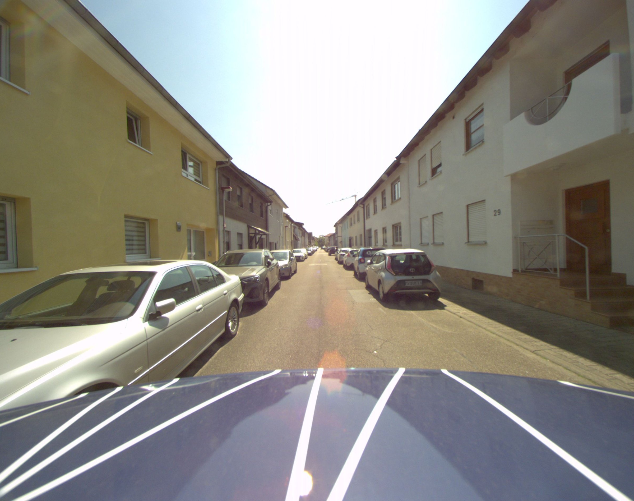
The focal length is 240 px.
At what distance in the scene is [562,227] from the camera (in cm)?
586

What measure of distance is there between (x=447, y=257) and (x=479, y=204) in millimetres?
2571

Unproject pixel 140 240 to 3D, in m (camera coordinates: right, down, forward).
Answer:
(-5.02, -0.29, 6.95)

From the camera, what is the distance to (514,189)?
590 centimetres

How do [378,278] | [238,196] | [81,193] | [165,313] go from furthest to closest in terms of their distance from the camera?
[238,196]
[378,278]
[81,193]
[165,313]

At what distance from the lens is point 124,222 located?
6216mm

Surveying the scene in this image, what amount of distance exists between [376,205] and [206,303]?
1922 cm

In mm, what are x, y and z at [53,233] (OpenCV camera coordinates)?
(-4662, -294, 4341)

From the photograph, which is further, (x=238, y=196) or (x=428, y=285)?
(x=238, y=196)

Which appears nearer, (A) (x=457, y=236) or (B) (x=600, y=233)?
(B) (x=600, y=233)

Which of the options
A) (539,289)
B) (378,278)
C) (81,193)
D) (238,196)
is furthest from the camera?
(238,196)

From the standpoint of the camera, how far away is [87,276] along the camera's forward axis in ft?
16.2

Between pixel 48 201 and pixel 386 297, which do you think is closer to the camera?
pixel 48 201

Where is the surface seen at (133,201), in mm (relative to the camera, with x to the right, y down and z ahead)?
(-4667, -1247, 6183)

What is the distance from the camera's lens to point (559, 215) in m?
5.88

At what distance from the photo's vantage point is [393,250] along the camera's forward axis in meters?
16.1

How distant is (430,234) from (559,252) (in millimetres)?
4833

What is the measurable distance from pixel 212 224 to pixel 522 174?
10.6m

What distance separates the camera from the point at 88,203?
5.00 m

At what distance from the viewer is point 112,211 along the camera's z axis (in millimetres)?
5561

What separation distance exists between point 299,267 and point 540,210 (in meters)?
16.8

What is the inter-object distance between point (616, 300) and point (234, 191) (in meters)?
14.4

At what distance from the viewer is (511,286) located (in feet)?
19.9
